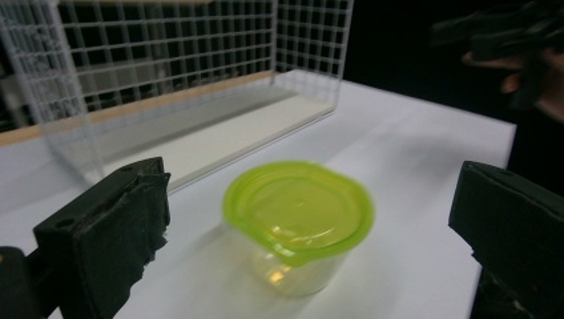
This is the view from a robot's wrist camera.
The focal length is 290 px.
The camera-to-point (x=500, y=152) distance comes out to 49.3cm.
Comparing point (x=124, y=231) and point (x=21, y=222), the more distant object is point (x=21, y=222).
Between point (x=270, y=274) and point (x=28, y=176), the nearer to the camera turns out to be point (x=270, y=274).
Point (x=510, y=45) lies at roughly 29.7cm from the camera.
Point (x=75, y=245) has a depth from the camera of 5.4cm.
